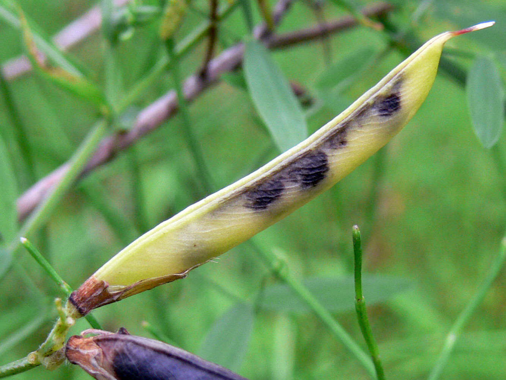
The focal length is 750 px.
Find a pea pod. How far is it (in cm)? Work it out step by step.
Position in the image: (267, 186)
Edges: (73, 314), (492, 22)
Size in pixels = √((492 − 73)² + (314 − 22)²) = 511 px
Actual size ≈ 3.9 cm
Depth = focal length × actual size ÷ size in pixels = 750 × 3.9 ÷ 511 = 5.7 cm
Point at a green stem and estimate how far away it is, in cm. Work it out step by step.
Position in the image: (186, 121)
Edges: (167, 40), (206, 192)
Size in pixels = √((206 − 167)² + (192 − 40)²) = 157 px
Actual size ≈ 1.7 cm
Depth = focal length × actual size ÷ size in pixels = 750 × 1.7 ÷ 157 = 8.1 cm
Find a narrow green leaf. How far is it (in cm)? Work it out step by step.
Position in the image: (333, 293)
Edges: (261, 301), (411, 285)
Size in pixels = √((411 − 261)² + (301 − 285)²) = 151 px
Actual size ≈ 1.8 cm
Depth = focal length × actual size ÷ size in pixels = 750 × 1.8 ÷ 151 = 8.9 cm
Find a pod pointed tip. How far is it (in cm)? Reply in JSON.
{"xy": [474, 28], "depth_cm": 6.0}
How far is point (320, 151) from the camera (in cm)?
5.9
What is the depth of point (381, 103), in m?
0.059
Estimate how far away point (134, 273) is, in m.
0.057
